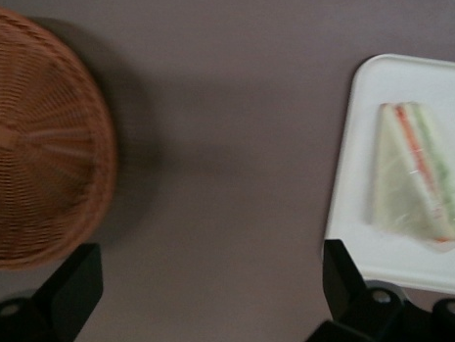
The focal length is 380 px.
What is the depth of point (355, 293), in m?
0.11
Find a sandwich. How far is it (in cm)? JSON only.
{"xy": [417, 172], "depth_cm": 42.8}
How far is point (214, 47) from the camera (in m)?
0.42
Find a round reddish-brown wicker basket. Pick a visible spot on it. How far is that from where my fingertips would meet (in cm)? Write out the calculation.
Where the fingertips would meet: at (235, 240), depth: about 16.3 cm
Round reddish-brown wicker basket: at (13, 138), depth: about 43.8 cm
Ahead = object depth - fingertip depth = 43.8 - 16.3 = 27.5 cm
Right of the fingertips: about -27.9 cm
Down from the fingertips: about -2.9 cm
Total distance = sqrt(ahead^2 + right^2 + down^2) = sqrt(27.5^2 + (-27.9)^2 + (-2.9)^2) = 39.3 cm
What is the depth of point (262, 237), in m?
0.46
